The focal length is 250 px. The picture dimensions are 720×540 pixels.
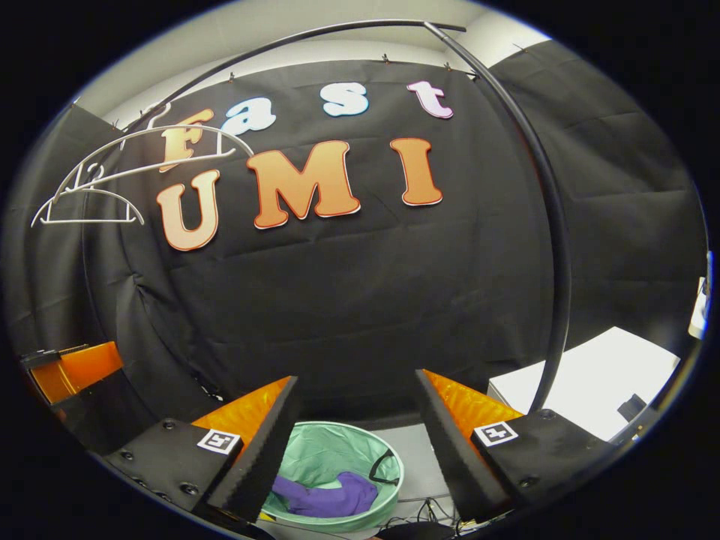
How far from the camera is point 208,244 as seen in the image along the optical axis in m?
0.755

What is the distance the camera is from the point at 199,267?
76.2 cm

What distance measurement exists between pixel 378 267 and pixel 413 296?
18.5 cm

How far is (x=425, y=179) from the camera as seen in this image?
0.842 metres

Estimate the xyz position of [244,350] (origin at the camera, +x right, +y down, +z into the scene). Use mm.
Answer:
(-453, 358, 817)

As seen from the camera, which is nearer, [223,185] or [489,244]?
[223,185]

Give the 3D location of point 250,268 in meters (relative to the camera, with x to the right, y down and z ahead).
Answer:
(-0.383, -0.009, 0.785)

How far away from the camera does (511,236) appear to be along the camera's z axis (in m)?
0.887

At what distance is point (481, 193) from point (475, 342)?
2.393 feet

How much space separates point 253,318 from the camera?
0.809m

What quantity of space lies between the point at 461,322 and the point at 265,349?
0.801 meters

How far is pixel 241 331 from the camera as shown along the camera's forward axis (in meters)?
0.806

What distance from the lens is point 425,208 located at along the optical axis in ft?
2.800

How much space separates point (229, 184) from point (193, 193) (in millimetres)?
164

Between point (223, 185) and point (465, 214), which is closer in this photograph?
point (223, 185)

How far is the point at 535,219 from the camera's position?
34.82 inches

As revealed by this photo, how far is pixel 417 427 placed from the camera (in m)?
1.017

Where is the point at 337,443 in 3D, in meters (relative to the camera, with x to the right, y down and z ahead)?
(-0.059, 0.562, 0.515)

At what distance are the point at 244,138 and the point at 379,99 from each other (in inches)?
23.86

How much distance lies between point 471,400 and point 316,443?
669mm
